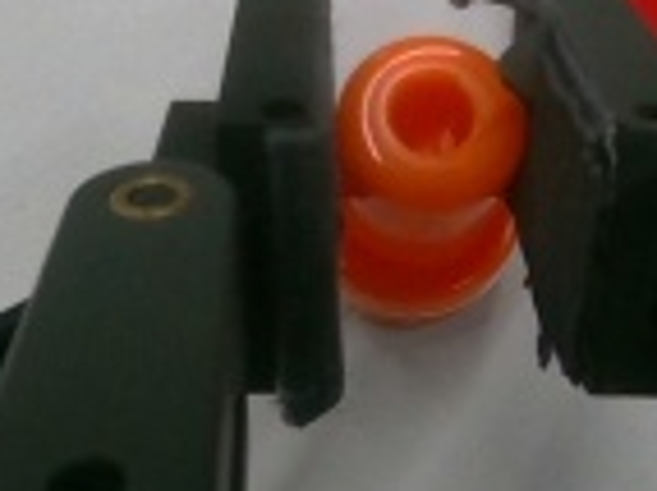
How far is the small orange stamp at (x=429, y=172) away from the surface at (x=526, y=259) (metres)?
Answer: 0.013 metres.
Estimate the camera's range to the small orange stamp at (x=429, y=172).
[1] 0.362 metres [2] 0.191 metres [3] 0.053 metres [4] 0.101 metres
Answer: [4] 0.101 metres
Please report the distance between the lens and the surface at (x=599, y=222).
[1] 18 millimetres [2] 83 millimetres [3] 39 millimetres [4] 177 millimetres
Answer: [2] 83 millimetres
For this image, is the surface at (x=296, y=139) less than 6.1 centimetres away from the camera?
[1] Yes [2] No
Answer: [2] No
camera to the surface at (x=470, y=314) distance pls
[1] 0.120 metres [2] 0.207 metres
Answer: [1] 0.120 metres
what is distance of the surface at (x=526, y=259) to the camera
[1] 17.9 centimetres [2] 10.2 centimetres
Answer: [2] 10.2 centimetres
